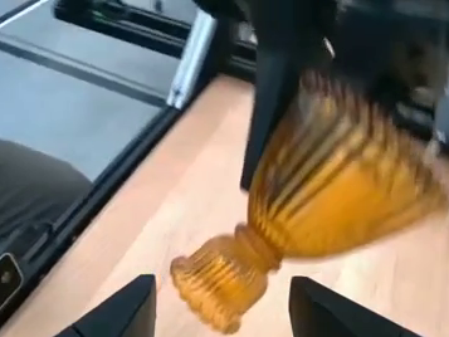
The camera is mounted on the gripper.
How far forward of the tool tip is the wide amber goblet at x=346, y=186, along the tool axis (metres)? Approximately 0.031 m.
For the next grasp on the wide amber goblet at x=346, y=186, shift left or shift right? right
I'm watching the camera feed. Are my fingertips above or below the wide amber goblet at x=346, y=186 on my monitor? Below.
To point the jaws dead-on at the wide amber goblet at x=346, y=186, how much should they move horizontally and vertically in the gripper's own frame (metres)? 0.040 m to the right and 0.021 m up.
